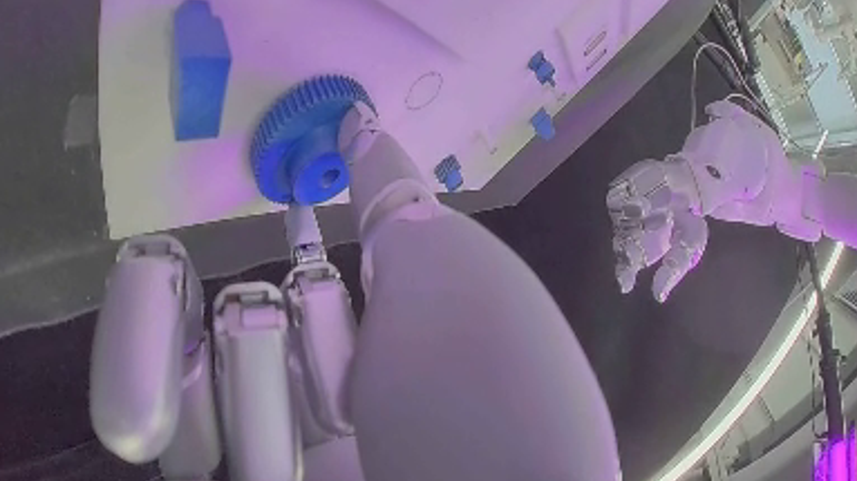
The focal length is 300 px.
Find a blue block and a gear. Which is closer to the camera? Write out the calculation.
Blue block: at (202, 70), depth ≈ 5.5 cm
Gear: at (307, 142), depth ≈ 11.5 cm
Depths: 5.5 < 11.5
Answer: blue block
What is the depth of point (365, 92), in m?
0.127
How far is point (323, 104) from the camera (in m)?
0.108
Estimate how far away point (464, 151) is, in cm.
25.3
